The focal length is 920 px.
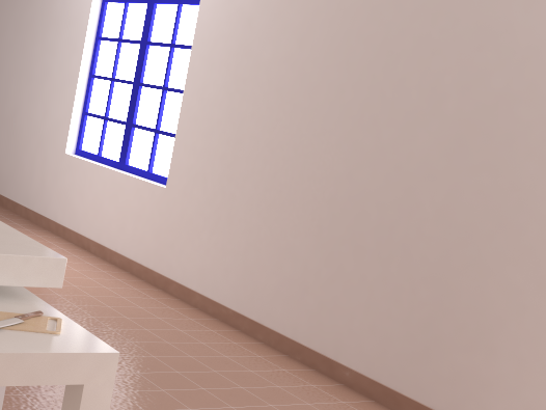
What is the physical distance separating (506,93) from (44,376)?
285 cm

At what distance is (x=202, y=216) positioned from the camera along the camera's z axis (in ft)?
20.7

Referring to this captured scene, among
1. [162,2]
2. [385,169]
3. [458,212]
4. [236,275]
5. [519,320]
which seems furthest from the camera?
[162,2]

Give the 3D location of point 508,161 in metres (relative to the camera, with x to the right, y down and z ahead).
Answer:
(1.10, -0.21, 4.44)

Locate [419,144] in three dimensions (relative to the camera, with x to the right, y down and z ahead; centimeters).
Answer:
(76, -32, 487)

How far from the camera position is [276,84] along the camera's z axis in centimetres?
582

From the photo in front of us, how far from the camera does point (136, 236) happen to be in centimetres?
697

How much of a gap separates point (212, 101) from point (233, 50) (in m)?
0.39

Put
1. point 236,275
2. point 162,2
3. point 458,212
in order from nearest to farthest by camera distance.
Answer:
point 458,212 → point 236,275 → point 162,2

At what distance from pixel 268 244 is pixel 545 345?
78.8 inches

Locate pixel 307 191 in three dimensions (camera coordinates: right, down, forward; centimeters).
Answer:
(20, -8, 551)

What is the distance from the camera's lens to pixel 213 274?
616 cm

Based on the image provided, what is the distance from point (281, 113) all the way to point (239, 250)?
0.93 metres

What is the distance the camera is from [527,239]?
432 cm

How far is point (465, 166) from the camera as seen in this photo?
463 cm

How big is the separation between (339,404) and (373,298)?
0.61 meters

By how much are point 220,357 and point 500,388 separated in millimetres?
1547

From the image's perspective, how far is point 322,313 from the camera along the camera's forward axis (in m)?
5.32

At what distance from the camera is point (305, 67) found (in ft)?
18.4

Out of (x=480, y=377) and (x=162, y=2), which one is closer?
(x=480, y=377)

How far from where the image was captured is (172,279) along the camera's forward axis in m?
6.53

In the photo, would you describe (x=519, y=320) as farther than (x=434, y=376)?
No

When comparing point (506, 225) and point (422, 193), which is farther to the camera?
point (422, 193)
